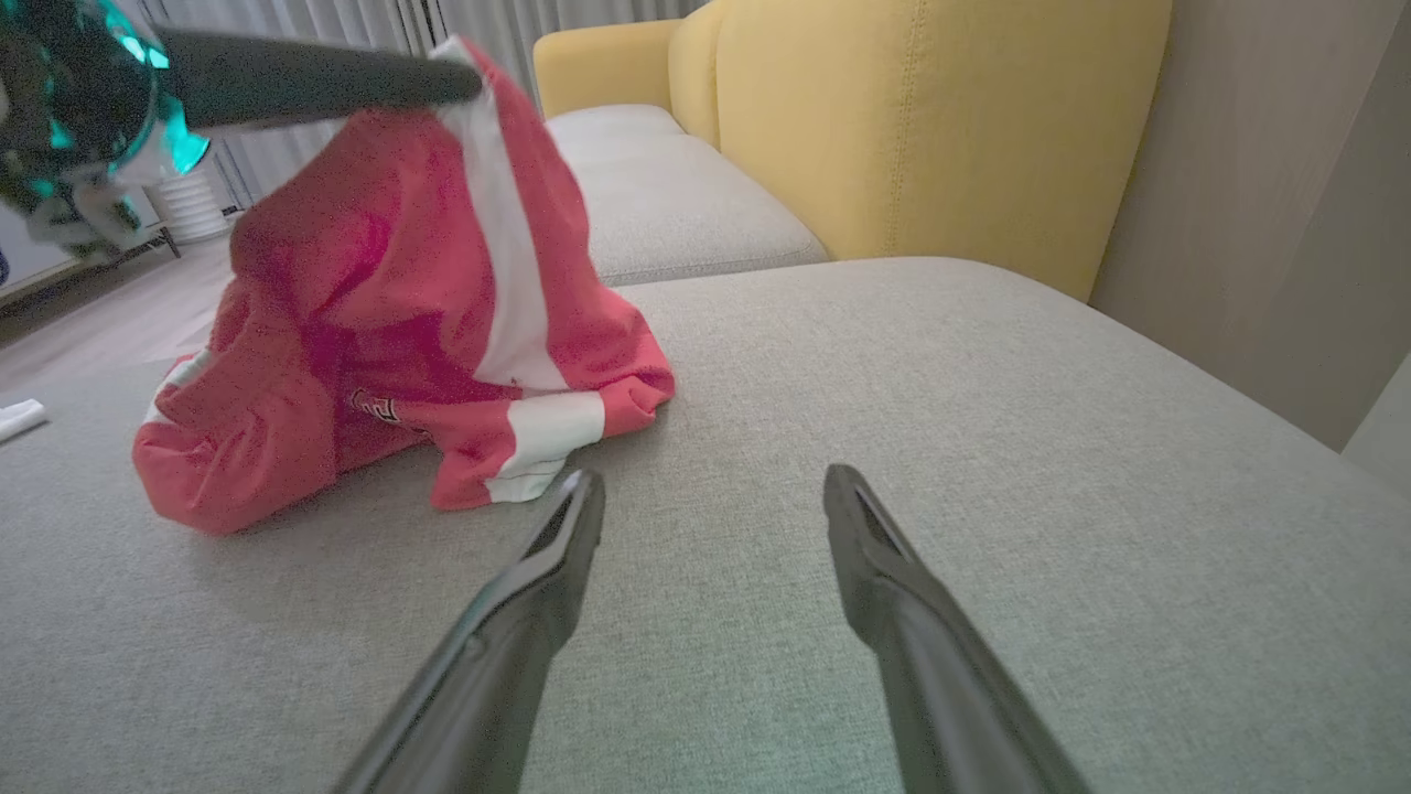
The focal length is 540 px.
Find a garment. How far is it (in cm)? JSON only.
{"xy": [409, 229], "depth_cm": 19.0}
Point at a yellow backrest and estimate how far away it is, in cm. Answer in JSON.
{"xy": [933, 119], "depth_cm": 53.7}
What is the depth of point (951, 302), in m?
0.39
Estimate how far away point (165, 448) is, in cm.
20.9
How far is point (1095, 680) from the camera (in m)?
0.16
